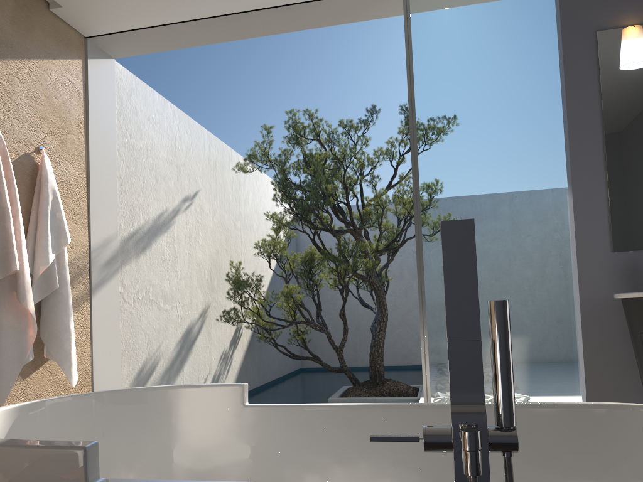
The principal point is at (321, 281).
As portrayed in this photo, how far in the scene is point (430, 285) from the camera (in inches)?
135

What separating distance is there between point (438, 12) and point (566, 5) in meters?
0.74

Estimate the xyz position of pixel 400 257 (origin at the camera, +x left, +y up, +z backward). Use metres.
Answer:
(-1.32, 0.41, -9.31)

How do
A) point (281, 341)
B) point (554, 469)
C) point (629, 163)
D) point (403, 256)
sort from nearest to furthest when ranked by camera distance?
point (554, 469) < point (629, 163) < point (281, 341) < point (403, 256)

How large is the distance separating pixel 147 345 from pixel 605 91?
3760mm

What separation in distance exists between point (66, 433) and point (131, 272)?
2.83m

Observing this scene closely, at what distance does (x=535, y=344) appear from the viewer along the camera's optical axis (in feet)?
10.8

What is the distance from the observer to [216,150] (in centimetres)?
633

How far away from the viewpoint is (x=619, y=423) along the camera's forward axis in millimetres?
1619

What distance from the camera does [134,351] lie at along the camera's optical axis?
442 cm

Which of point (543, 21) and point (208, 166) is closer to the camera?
point (543, 21)

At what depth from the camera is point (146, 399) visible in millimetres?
1913

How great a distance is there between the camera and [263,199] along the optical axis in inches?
314

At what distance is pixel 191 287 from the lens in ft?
18.1

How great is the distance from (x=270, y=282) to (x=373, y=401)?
9.10 ft

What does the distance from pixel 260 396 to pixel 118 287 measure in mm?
2991

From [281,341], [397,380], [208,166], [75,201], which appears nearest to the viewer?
[75,201]

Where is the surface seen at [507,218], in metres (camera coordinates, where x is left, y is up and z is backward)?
(-1.12, 0.38, -3.35)

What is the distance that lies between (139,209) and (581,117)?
334 centimetres

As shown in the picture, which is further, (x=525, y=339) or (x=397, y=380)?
(x=397, y=380)

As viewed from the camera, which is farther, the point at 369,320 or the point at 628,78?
the point at 369,320

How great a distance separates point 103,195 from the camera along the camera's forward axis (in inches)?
162

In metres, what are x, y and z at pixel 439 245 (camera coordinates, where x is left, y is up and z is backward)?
(-0.73, 0.22, -3.43)
